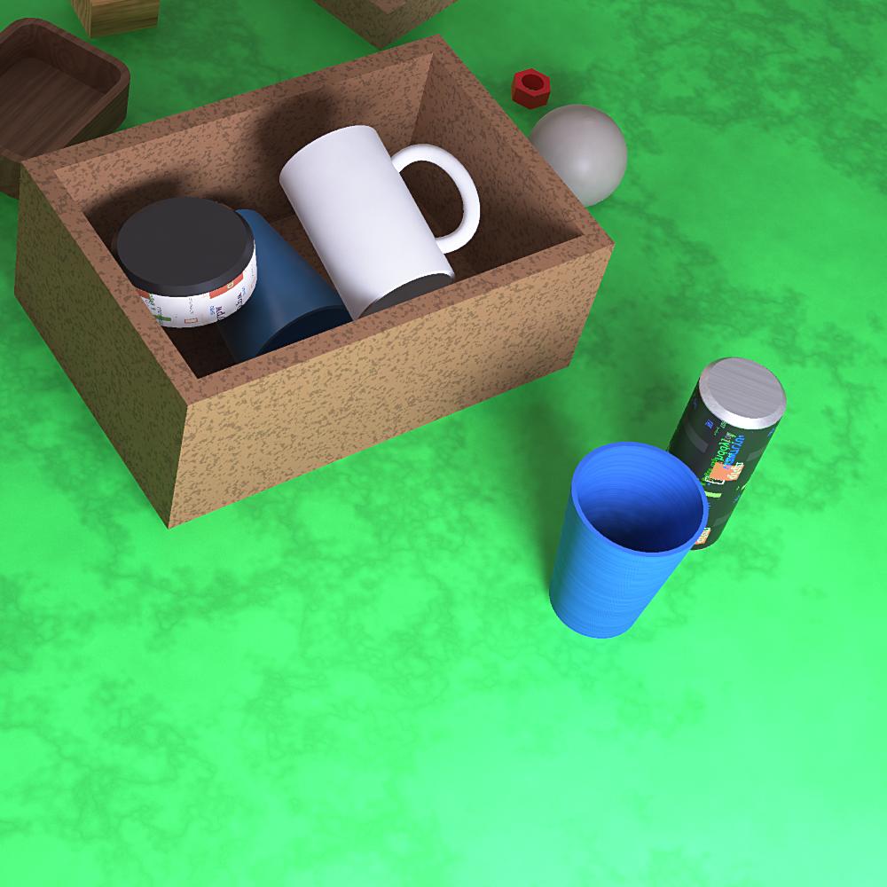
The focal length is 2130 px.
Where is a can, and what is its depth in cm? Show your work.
Position in the image: (188, 260)
Opposite edges: (138, 294), (245, 220)
Apparent size = √((245 − 138)² + (294 − 220)²) = 130 px
Physical size ≈ 8.1 cm
Depth = focal length × physical size ÷ apparent size = 2130 × 8.1 ÷ 130 = 132.7 cm
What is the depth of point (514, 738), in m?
1.220
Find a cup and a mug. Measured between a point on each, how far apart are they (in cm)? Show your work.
Cup: pixel (632, 516), depth ≈ 127.0 cm
Mug: pixel (373, 217), depth ≈ 125.9 cm
Difference across the image ≈ 23.5 cm
Depth difference = 127.0 − 125.9 = 1.1 cm
Total distance = √(difference across the image² + depth difference²) = √(23.5² + 1.1²) = 23.5 cm
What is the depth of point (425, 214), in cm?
145.4
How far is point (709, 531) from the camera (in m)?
1.308
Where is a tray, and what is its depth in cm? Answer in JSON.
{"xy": [53, 94], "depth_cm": 145.4}
